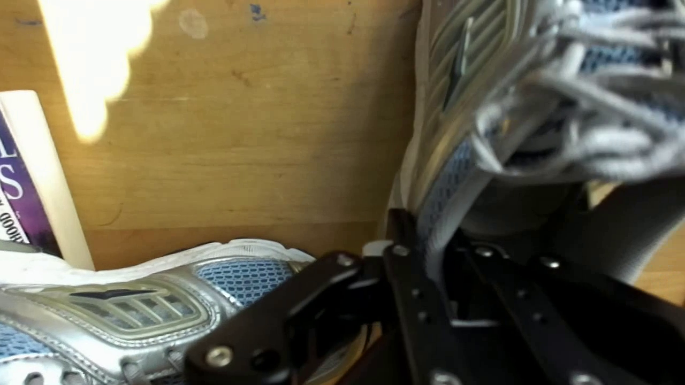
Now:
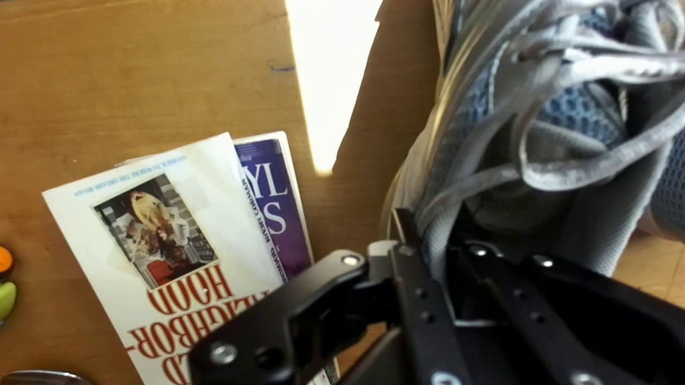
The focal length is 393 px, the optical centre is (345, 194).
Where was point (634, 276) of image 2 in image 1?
hidden
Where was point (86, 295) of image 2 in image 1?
out of view
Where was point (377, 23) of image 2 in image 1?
out of view
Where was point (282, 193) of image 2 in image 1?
[12, 155]
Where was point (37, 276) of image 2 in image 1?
out of view
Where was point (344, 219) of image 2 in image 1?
[114, 190]
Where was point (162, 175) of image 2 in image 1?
out of view
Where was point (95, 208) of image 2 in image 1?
out of view
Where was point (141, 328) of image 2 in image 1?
out of view
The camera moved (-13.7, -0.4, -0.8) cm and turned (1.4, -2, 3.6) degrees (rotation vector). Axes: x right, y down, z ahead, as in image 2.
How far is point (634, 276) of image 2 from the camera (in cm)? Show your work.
Same point in image 1: hidden, so can't triangulate
Depth by eye ~ 26.4 cm
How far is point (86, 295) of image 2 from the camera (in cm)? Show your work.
Same point in image 1: out of view, so can't triangulate
Depth by eye ~ 28.8 cm
